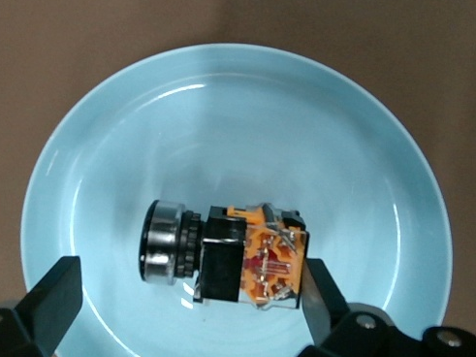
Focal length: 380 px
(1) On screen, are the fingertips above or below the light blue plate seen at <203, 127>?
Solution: below
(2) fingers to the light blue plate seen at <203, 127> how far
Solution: 0.067m
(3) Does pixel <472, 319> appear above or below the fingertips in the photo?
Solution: below
